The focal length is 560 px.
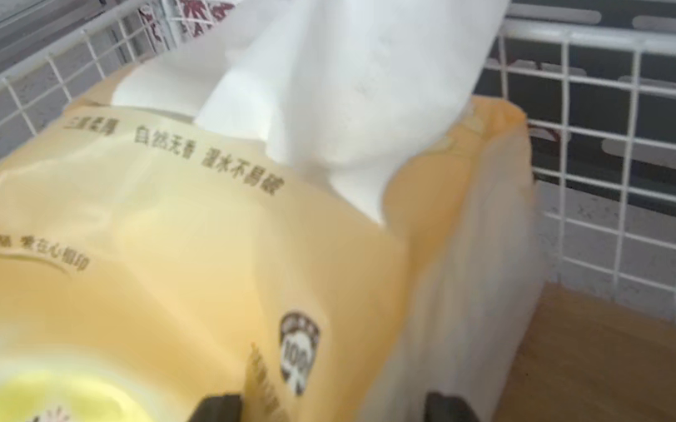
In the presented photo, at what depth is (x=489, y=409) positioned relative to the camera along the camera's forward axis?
142 mm

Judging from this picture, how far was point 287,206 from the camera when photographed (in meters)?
0.10

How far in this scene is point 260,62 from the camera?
0.373 feet

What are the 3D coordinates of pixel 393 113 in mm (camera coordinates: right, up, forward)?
(11, 19, 113)

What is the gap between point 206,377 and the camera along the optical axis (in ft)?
0.34

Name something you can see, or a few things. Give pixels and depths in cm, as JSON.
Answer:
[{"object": "pale yellow-orange tissue box", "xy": [160, 281], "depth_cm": 11.0}]

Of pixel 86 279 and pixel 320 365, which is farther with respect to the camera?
pixel 86 279

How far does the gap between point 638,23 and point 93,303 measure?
0.29 metres

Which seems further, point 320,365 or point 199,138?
point 199,138

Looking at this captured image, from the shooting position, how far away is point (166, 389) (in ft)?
0.34

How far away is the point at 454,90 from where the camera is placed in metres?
0.11

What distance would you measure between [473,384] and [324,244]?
0.170 feet

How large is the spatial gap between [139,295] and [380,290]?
4.8 centimetres

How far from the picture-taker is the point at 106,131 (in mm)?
125

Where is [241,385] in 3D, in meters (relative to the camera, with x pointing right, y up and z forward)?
(-0.016, -0.026, 0.099)

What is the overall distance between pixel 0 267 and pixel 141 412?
4.9 cm

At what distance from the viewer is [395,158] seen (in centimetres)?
11.1
